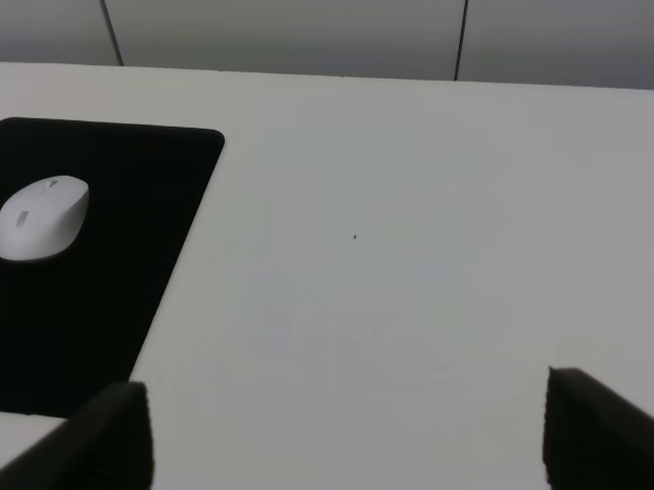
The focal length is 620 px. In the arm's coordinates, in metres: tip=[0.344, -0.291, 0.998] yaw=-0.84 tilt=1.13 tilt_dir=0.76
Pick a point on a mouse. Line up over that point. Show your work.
Mouse: at (41, 216)
Where the gripper would land: below the image
Error right in the image ≈ -0.231 m
Error up in the image ≈ 0.295 m
Image right, in the arm's axes = (cos(yaw), sin(yaw)) = (cos(-0.84), sin(-0.84)) = (0.667, -0.745)
Image up, in the arm's axes = (-sin(yaw), cos(yaw)) = (0.745, 0.667)
Move = error right × image right + error up × image up = -0.231 × (0.667, -0.745) + 0.295 × (0.745, 0.667) = (0.066, 0.369) m
New position = tip + move = (0.344, -0.291) + (0.066, 0.369) = (0.410, 0.078) m
Distance to move = √(0.066² + 0.369²) = 0.375 m
Lined up already (within 0.02 m)? 0.375 ≥ 0.02, so no
